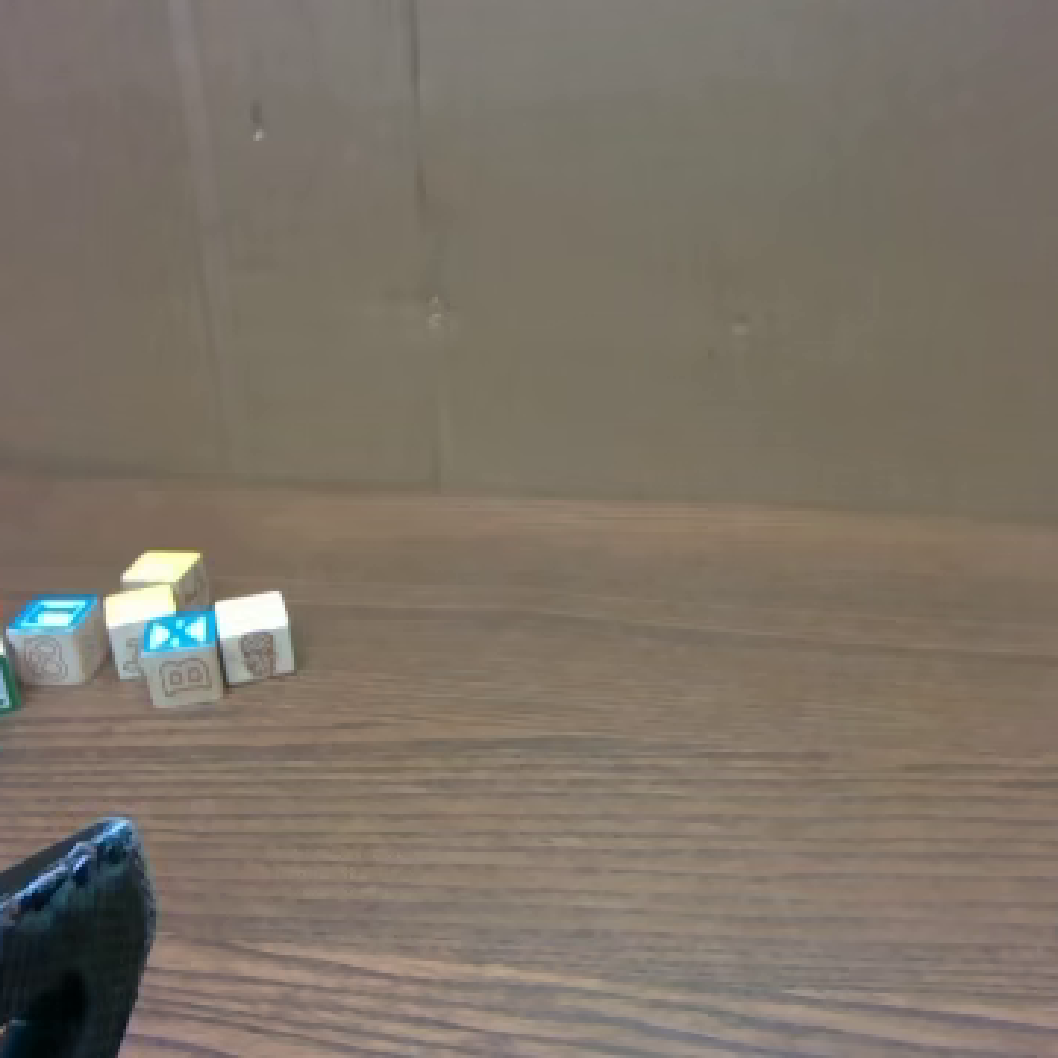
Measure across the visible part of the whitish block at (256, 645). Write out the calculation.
True size ≈ 3.7 cm
Edges: (248, 598), (262, 676)
Size in the image = √((262 - 248)² + (676 - 598)²) = 79 px
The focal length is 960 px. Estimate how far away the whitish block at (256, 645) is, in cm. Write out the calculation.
Depth = focal length · true size / size in the image = 960 · 3.7 / 79 = 45.0 cm
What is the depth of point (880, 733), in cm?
41.4
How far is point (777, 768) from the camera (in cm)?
39.2
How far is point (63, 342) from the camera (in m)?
0.636
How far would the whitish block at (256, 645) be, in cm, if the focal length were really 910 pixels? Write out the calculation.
Depth = focal length · true size / size in the image = 910 · 3.7 / 79 = 42.6 cm
